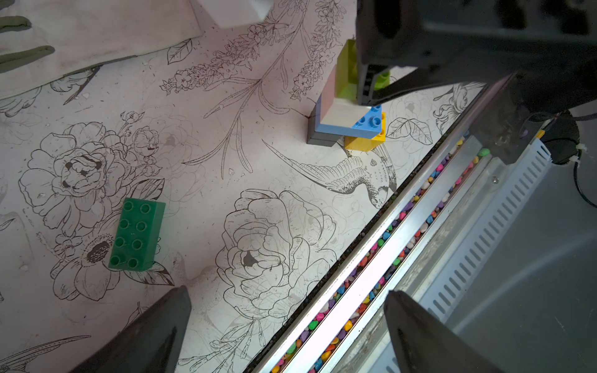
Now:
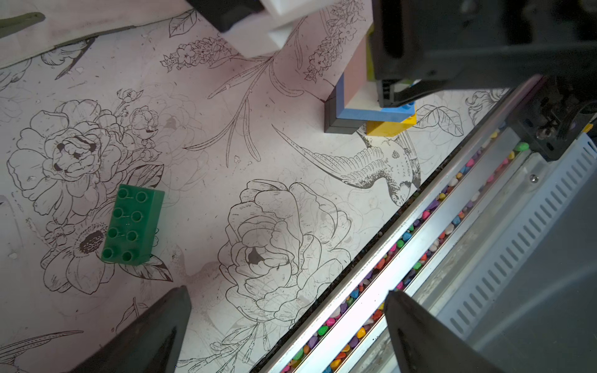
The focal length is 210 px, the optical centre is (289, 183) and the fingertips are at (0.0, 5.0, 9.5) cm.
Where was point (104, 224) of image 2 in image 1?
[109, 235]
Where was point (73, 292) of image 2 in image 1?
[81, 299]
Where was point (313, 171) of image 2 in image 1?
[300, 180]
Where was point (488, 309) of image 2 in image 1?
[461, 298]
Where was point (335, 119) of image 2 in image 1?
[314, 132]
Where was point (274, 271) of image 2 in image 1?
[267, 272]
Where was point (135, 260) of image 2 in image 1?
[140, 266]
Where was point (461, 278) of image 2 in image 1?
[435, 271]
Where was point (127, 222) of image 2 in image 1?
[132, 232]
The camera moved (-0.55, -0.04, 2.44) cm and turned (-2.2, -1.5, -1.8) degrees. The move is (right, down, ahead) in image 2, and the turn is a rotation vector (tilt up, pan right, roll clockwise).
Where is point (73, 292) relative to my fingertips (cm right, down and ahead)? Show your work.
In image 1: (81, 299)
Lens distortion: small
With the camera's turn undone = (81, 299) rotated by (2.2, 1.5, 1.8) degrees = (92, 280)
Parallax in x = 92 - 73 = 19 px
Pixels from centre = 92 - 289 = -197 px
Depth = (focal length * move right - pixels from centre * move ahead) / parallax = (210 * (-0.55) - (-197) * 2.44) / 19 = (-115.5 - (-480.68)) / 19 = 365.18 / 19 = 19.2 cm
Right of the camera ≈ -19.8 cm
Down from the camera ≈ 9.4 cm
From the fingertips = (right, down, depth) - fingertips = (-19.8, 9.4, 19.2) - (0.0, 5.0, 9.5) = (-19.8, 4.4, 9.7) cm
Would closing now pinch that exact spot? no
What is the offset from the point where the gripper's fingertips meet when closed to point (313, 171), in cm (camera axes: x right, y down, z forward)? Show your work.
In image 1: (300, 180)
Lens distortion: small
With the camera's turn undone = (300, 180) rotated by (2.2, 1.5, 1.8) degrees = (306, 172)
Parallax in x = 306 - 313 = -7 px, too small to triangulate
Estimated depth ≈ 22.3 cm
Right of the camera = (x - centre x) * depth / focal length = (313 - 289) * 22.3 / 210 = 2.5 cm
Down from the camera = (y - centre y) * depth / focal length = (171 - 183) * 22.3 / 210 = -1.3 cm
From the fingertips = (right, down, depth) - fingertips = (2.5, -1.3, 22.3) - (0.0, 5.0, 9.5) = (2.5, -6.3, 12.8) cm
Would closing now pinch that exact spot? no
